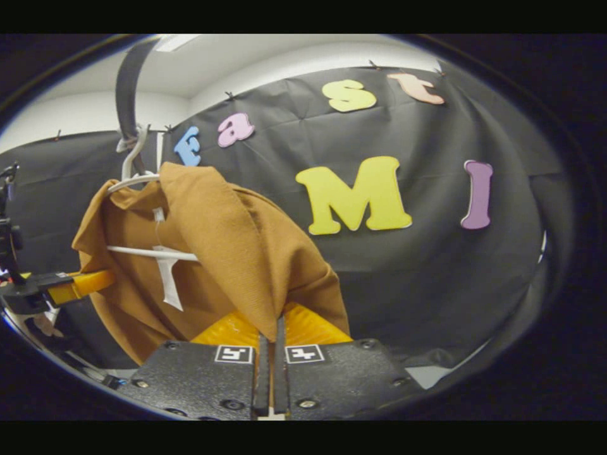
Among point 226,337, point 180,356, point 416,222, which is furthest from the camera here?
point 416,222

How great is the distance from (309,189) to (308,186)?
0.51 inches

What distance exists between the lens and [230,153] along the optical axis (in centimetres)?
72.6

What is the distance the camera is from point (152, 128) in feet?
2.230

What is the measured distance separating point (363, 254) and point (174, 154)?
1084 mm

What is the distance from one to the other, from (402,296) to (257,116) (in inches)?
38.14

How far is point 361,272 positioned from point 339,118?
612 mm

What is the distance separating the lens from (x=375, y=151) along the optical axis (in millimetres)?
520

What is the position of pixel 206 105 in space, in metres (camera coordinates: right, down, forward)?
(-0.470, -0.784, 0.712)

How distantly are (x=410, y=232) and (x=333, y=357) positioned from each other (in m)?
0.584

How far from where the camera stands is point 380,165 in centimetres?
52.7

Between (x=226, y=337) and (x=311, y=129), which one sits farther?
(x=311, y=129)

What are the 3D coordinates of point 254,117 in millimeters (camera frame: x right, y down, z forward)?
(-172, -524, 641)

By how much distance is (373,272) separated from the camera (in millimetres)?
627

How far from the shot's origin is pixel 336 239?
0.656m

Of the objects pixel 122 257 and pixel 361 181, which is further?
pixel 361 181

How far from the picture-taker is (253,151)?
2.252 feet

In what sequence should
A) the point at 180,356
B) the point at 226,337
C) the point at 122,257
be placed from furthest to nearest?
the point at 122,257 → the point at 226,337 → the point at 180,356

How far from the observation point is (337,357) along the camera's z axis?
0.200ft

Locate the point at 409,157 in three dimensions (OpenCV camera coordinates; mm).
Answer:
(344, -254, 476)

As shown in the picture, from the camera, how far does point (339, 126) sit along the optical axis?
537mm

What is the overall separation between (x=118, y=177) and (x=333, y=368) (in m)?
1.315

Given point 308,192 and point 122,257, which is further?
point 308,192
